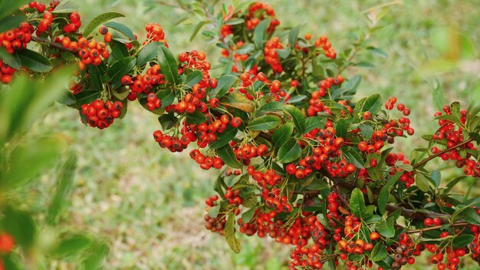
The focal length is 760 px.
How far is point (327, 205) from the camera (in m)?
0.70
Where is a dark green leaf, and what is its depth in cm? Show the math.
Location: (100, 21)
Endpoints: (82, 33), (120, 13)
Span in pixels = √((120 - 82)² + (33 - 13)²) = 43 px
Real span ≈ 3.8 cm
Distance from the camera = focal length · real span / span in pixels = 760 · 3.8 / 43 = 67.2 cm
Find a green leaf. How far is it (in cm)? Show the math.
Location: (62, 188)
Endpoints: (50, 224), (73, 154)
Span in pixels = √((73 - 50)² + (224 - 154)²) = 74 px
Real span ≈ 3.6 cm
Distance from the camera = focal length · real span / span in pixels = 760 · 3.6 / 74 = 37.0 cm
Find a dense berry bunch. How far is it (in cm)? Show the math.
Location: (101, 113)
Endpoints: (83, 116), (123, 108)
Span in pixels = √((123 - 83)² + (116 - 108)²) = 41 px
Real span ≈ 3.4 cm
Distance from the camera = focal length · real span / span in pixels = 760 · 3.4 / 41 = 63.0 cm
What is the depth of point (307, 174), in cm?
67.7
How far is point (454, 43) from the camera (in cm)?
37.9
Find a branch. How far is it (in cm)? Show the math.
Location: (442, 153)
Endpoints: (413, 166), (472, 139)
Span in pixels = √((472 - 413)² + (166 - 139)²) = 65 px
Real span ≈ 6.1 cm
Distance from the camera = focal length · real span / span in pixels = 760 · 6.1 / 65 = 71.3 cm
